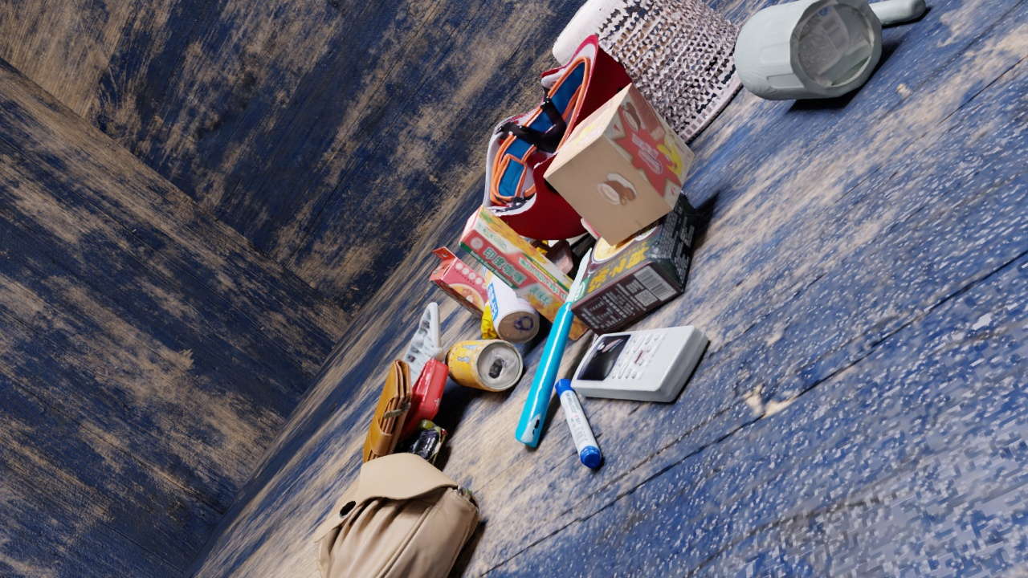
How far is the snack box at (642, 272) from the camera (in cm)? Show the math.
Opposite edges: (572, 305), (694, 239)
Actual size ≈ 13.0 cm
Apparent size = √((694 - 572)² + (305 - 239)²) = 139 px
Focal length ≈ 740 px
Distance = focal length × actual size / apparent size = 740 × 13.0 / 139 = 69.2 cm
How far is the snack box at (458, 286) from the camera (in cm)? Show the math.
Opposite edges: (431, 251), (486, 294)
Actual size ≈ 10.8 cm
Apparent size = √((486 - 431)² + (294 - 251)²) = 70 px
Distance = focal length × actual size / apparent size = 740 × 10.8 / 70 = 114.2 cm
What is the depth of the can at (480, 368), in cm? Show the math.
Opposite edges: (446, 364), (523, 364)
Actual size ≈ 9.1 cm
Apparent size = 523 - 446 = 77 px
Distance = focal length × actual size / apparent size = 740 × 9.1 / 77 = 87.5 cm
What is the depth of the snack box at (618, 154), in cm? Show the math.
Opposite edges: (575, 211), (670, 126)
Actual size ≈ 11.5 cm
Apparent size = √((670 - 575)² + (211 - 126)²) = 127 px
Distance = focal length × actual size / apparent size = 740 × 11.5 / 127 = 67.0 cm
